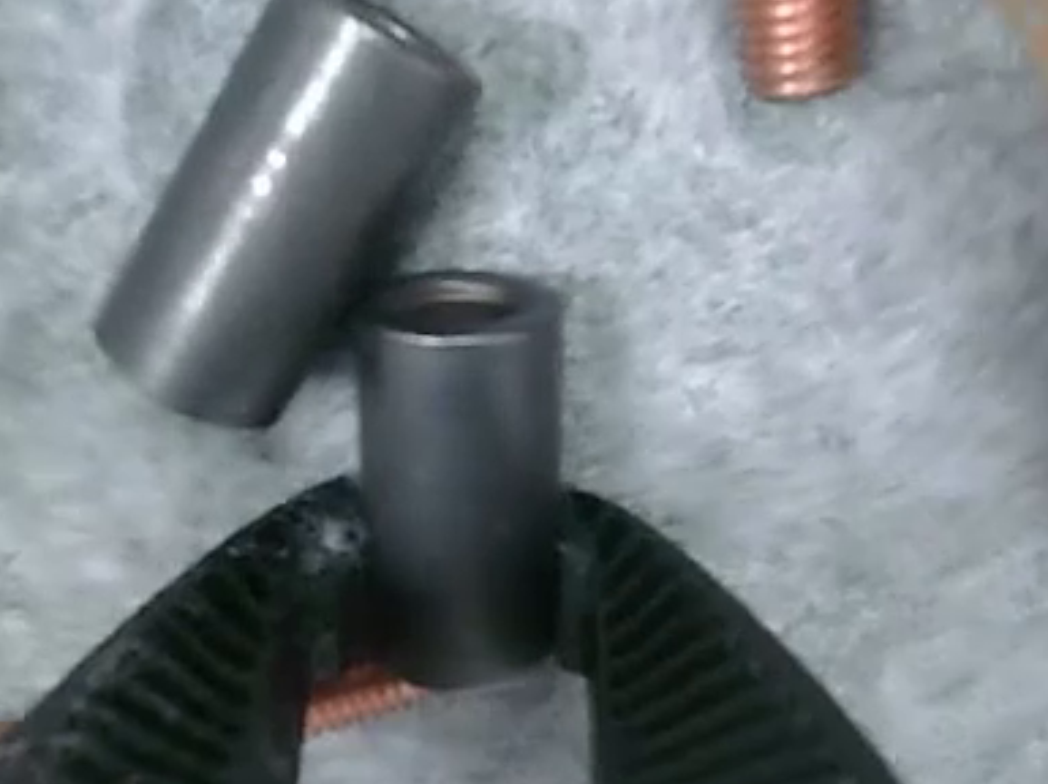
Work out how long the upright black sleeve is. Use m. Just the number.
0.036
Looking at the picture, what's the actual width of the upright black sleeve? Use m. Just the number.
0.017
